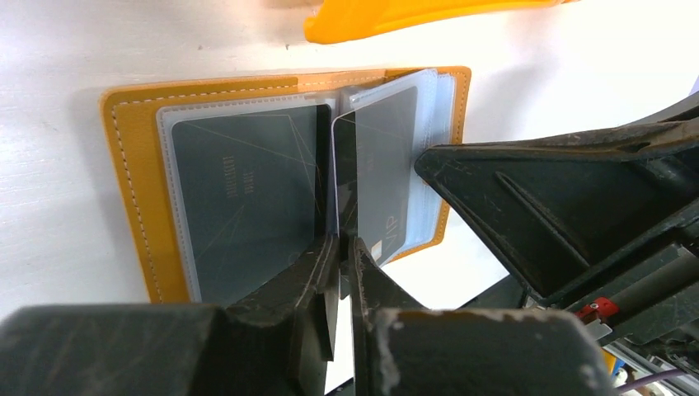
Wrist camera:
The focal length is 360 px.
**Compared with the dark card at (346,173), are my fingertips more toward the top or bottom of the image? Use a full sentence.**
The fingertips are closer to the bottom edge than the dark card at (346,173).

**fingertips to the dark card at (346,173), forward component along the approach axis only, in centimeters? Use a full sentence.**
Projected onto the approach axis, the distance from the fingertips to the dark card at (346,173) comes to 2.0 centimeters.

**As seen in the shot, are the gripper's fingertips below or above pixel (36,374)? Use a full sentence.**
In the shot, the gripper's fingertips are above pixel (36,374).

